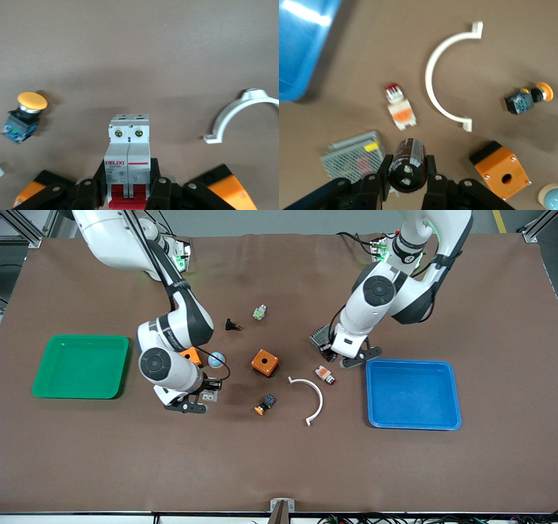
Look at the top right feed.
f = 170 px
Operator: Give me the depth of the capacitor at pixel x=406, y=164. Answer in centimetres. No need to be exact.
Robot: 13 cm
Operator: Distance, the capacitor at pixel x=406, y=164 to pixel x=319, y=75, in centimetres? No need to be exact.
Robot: 25 cm
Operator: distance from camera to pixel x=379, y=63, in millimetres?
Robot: 301 mm
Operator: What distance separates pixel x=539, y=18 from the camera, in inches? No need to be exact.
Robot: 13 in
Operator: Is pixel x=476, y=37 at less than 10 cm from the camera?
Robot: No
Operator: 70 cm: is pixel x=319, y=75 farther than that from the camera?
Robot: No
